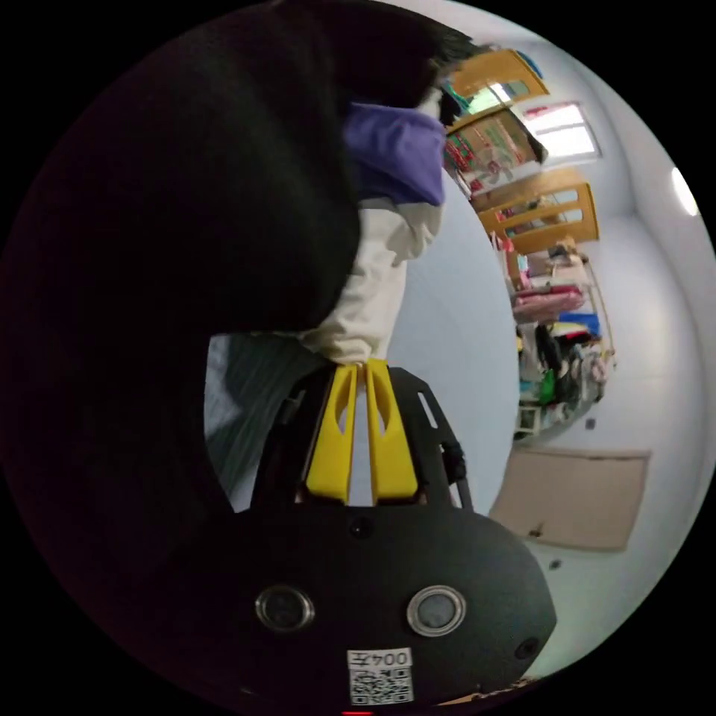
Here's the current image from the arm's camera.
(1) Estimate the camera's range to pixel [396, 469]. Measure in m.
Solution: 0.067
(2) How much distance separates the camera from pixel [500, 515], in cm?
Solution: 159.1
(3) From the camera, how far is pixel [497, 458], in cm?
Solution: 61.0
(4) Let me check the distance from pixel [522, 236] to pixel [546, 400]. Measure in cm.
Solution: 221.7
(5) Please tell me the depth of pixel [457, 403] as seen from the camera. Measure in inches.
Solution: 16.3
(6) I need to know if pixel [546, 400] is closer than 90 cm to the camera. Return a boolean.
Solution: false
